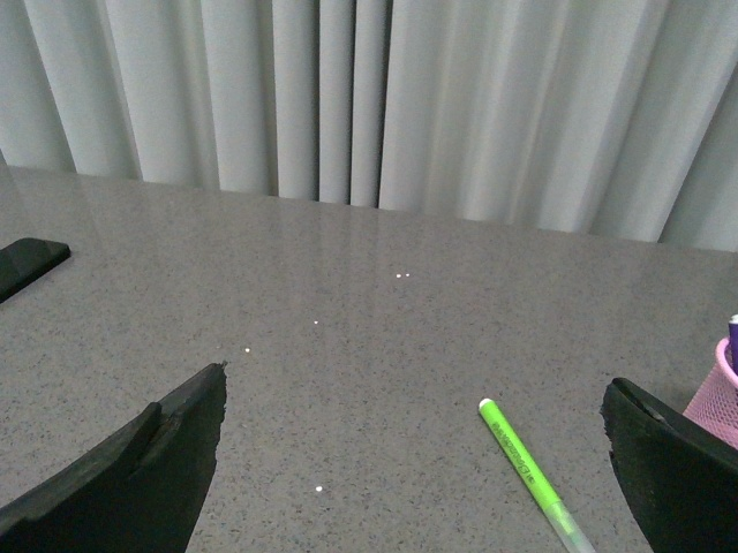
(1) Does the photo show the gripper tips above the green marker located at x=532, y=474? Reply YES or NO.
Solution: YES.
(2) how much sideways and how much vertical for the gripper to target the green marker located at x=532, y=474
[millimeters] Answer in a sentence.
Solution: Jog 106mm to the right and 208mm down.
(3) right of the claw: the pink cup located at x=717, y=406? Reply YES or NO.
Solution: YES
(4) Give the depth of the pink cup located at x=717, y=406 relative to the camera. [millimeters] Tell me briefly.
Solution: Somewhere near 330mm.
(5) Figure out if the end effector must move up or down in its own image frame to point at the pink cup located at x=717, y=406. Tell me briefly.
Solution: Down, in the image.
